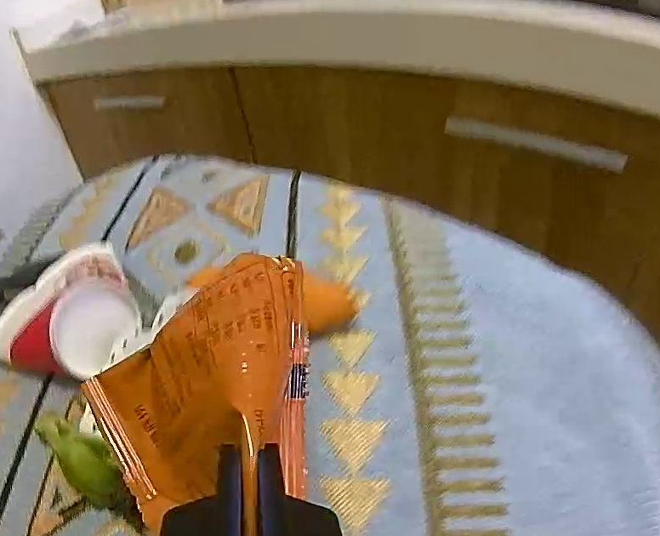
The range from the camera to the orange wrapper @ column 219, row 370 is five inches.
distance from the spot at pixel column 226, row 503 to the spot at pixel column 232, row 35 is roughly eighteen inches
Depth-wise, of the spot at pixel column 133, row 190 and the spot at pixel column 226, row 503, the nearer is the spot at pixel column 226, row 503.
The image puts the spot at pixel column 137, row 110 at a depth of twenty-four inches.
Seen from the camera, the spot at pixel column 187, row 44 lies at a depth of nineteen inches.
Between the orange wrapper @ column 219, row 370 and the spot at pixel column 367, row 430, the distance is four inches.
